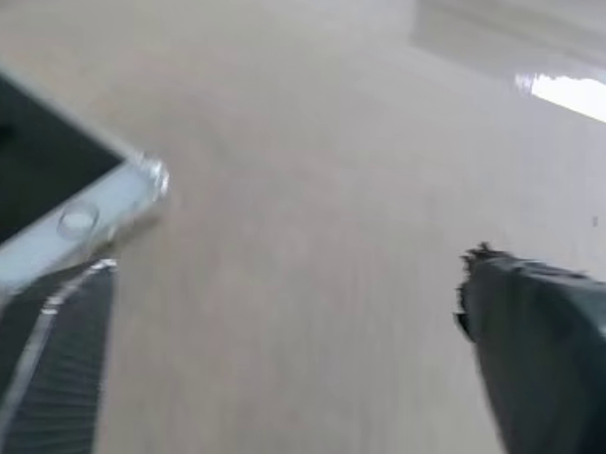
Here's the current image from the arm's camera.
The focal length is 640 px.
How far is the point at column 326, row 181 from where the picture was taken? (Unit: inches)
About 7.1 inches.

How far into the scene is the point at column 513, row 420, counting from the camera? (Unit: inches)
About 3.5 inches.

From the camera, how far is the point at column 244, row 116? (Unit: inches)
About 7.7 inches.

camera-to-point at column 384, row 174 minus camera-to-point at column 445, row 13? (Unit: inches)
About -2.3 inches.

